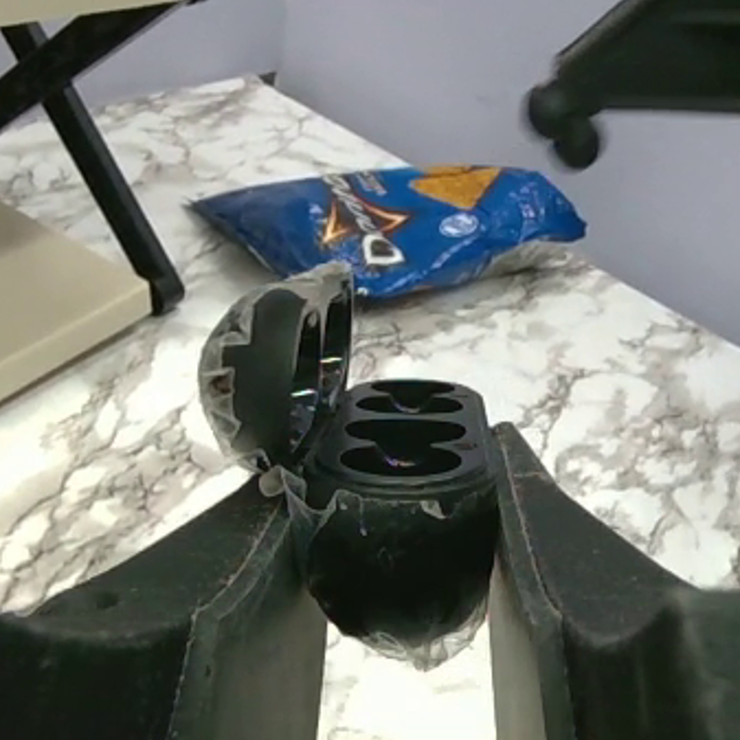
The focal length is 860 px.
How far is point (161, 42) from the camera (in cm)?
81.8
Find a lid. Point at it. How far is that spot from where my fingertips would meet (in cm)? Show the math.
Where the fingertips would meet: pixel (410, 444), depth: about 14.9 cm
Lid: pixel (273, 370), depth: about 9.7 cm
Forward = object depth - fingertip depth = 9.7 - 14.9 = -5.2 cm
Right of the fingertips: about -1.3 cm
Down from the fingertips: about -1.5 cm
Total distance = sqrt(forward^2 + right^2 + down^2) = sqrt((-5.2)^2 + (-1.3)^2 + (-1.5)^2) = 5.6 cm
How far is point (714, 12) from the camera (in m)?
0.222
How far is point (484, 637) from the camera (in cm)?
43.0
